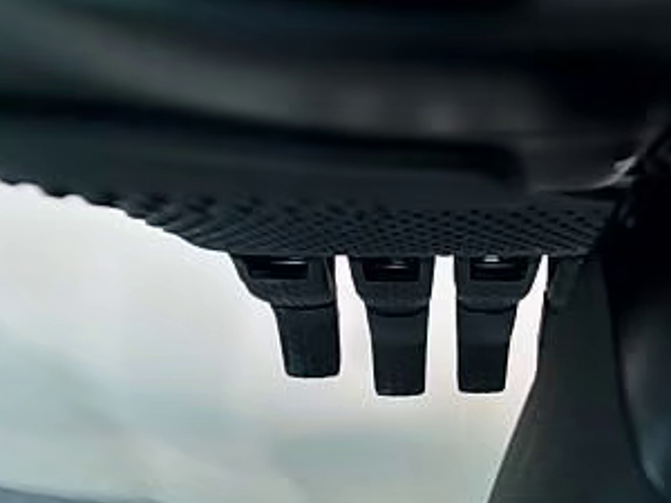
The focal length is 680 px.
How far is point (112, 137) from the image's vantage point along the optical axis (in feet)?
0.226

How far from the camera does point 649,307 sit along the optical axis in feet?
0.211

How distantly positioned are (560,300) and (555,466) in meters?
0.032

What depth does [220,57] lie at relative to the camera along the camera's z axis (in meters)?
0.060

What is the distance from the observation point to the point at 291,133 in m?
0.066

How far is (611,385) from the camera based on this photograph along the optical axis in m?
0.066

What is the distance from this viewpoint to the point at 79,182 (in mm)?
76

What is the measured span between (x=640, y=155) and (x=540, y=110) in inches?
0.53

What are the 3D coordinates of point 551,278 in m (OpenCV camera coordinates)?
(0.037, 0.004, 0.111)

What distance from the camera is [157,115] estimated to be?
66mm

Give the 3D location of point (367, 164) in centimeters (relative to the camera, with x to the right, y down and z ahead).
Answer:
(0.3, -0.8, 6.8)

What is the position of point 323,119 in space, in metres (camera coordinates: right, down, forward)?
(-0.001, -0.012, 0.064)

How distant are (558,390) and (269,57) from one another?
0.162 feet

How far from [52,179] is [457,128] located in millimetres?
42

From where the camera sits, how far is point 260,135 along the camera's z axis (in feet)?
0.218

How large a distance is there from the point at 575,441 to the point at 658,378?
0.015 metres

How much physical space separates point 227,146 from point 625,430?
0.157ft

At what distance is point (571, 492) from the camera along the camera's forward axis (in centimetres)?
7.1
